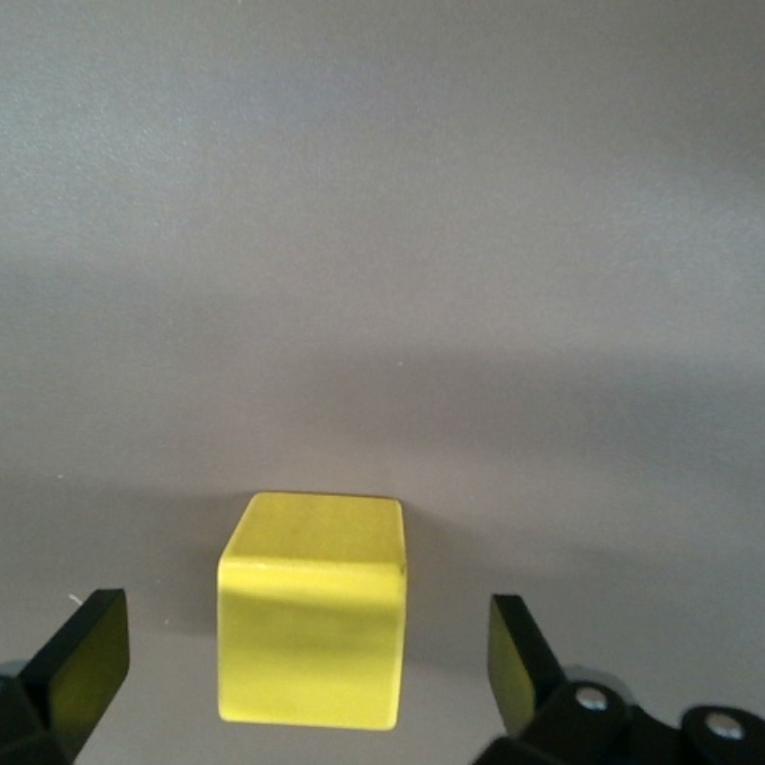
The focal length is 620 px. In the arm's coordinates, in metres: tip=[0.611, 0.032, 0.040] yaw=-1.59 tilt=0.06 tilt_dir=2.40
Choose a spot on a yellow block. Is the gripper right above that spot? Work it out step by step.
Yellow block: pixel (313, 611)
Going straight down, the gripper lands at: (314, 609)
Error right in the image ~ 0.000 m
Error up in the image ~ 0.002 m
Image right, in the arm's axes = (cos(yaw), sin(yaw)) = (cos(-1.59), sin(-1.59)) = (-0.019, -1.000)
Image up, in the arm's axes = (-sin(yaw), cos(yaw)) = (1.000, -0.019)
Move = error right * image right + error up * image up = 0.000 * (-0.019, -1.000) + 0.002 * (1.000, -0.019) = (0.002, 0.000) m
Target = tip + move = (0.611, 0.032) + (0.002, 0.000) = (0.613, 0.032) m
Distance to move = sqrt(0.002**2 + 0.000**2) = 0.002 m
Lined up (within 0.02 m)? 0.002 < 0.02, so yes
